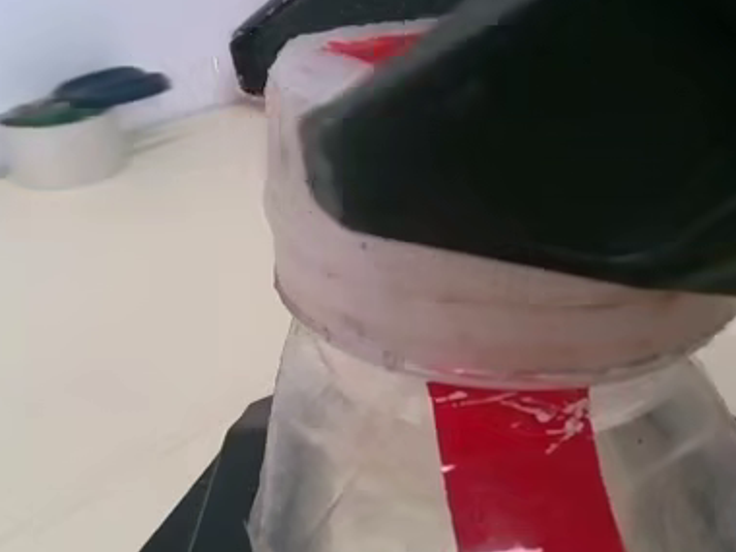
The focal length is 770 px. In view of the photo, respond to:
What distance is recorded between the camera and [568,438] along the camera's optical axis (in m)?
0.06

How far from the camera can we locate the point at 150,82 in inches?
24.50

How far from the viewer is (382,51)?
0.208 ft

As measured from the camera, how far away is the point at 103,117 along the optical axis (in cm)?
58.6

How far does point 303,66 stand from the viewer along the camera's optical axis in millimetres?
64

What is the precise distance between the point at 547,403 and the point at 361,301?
17 mm

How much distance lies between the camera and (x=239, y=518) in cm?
6.5

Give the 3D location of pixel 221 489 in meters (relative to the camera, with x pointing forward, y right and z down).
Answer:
(0.068, -0.013, 0.019)

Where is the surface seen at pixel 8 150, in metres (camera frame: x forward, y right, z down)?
(0.580, -0.263, -0.092)

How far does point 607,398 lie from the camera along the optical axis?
59mm

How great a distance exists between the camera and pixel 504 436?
0.193 feet

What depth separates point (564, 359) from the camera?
2.26 inches

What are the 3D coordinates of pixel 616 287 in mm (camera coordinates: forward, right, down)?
(55, 18, 1)

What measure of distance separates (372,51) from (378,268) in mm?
19
